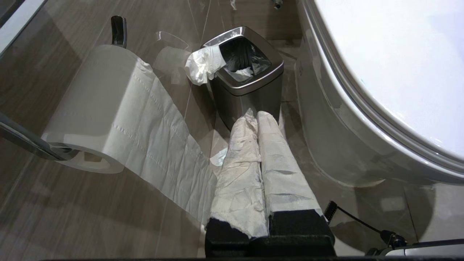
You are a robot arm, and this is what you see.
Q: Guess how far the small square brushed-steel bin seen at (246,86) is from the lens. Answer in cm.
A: roughly 59.3 centimeters
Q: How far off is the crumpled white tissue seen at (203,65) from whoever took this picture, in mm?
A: roughly 637 millimeters
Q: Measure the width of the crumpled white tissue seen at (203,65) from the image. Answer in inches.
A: roughly 4.1 inches
